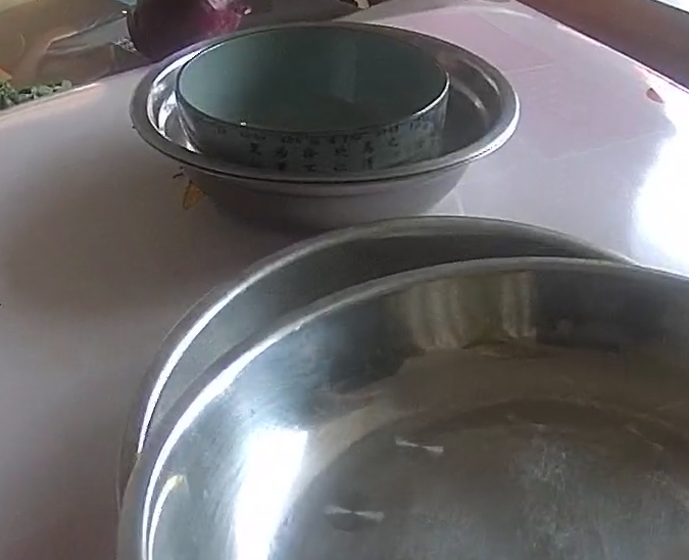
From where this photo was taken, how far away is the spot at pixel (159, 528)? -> Approx. 5.7 inches
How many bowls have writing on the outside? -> There is one bowl with writing on the outside.
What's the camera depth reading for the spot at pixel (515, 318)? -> Approx. 8.3 inches
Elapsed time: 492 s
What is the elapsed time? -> 492 s
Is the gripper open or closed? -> Can't tell, no gripper is visible
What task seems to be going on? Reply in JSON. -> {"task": "stacking or sorting bowls and basins on a table"}
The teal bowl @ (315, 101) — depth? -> Approx. 13.4 inches
